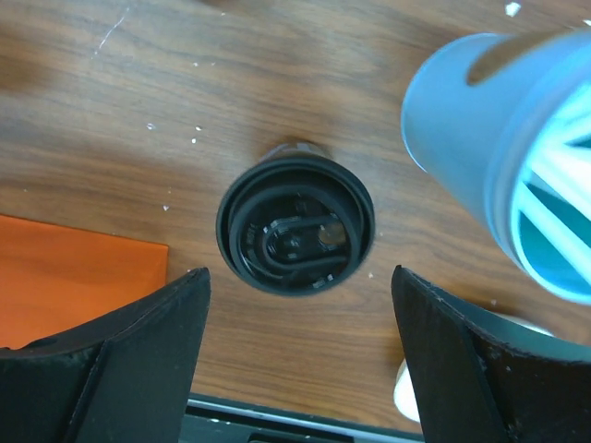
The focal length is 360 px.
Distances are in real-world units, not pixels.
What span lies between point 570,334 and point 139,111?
0.459m

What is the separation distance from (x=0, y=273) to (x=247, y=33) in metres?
0.236

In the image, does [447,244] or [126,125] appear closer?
[126,125]

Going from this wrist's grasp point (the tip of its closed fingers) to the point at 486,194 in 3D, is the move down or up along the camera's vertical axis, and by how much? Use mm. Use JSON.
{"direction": "up", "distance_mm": 32}

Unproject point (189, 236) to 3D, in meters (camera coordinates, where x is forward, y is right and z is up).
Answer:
(0.313, -0.097, -0.008)

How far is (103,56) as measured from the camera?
0.812 ft

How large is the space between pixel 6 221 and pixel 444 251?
374 mm

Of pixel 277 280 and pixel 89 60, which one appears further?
pixel 89 60

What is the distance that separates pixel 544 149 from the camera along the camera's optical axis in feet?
0.600

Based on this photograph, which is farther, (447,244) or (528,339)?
(447,244)

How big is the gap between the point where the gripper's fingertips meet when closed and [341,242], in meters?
0.054

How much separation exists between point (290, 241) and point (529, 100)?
12.4cm

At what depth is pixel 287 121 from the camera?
0.887ft

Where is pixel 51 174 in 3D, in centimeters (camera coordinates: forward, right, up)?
(28.5, -20.0, 4.2)

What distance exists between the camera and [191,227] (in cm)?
30.9

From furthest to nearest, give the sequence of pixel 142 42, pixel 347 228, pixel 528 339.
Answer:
pixel 142 42 > pixel 347 228 > pixel 528 339

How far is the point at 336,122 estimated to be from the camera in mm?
271

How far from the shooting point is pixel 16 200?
0.967 feet

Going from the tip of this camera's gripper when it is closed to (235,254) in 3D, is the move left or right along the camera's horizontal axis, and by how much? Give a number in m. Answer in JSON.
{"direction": "left", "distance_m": 0.035}

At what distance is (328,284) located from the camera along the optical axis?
8.17 inches

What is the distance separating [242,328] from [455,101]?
27.7 cm

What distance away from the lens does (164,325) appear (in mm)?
99

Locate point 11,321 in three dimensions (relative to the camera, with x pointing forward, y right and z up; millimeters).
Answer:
(217, -176, -57)

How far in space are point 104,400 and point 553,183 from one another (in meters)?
0.206

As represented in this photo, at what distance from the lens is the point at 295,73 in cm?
25.5

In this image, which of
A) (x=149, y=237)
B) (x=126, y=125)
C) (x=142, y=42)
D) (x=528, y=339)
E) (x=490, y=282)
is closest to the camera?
(x=528, y=339)

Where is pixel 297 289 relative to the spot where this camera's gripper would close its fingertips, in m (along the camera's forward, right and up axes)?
(0.060, -0.001, -0.018)
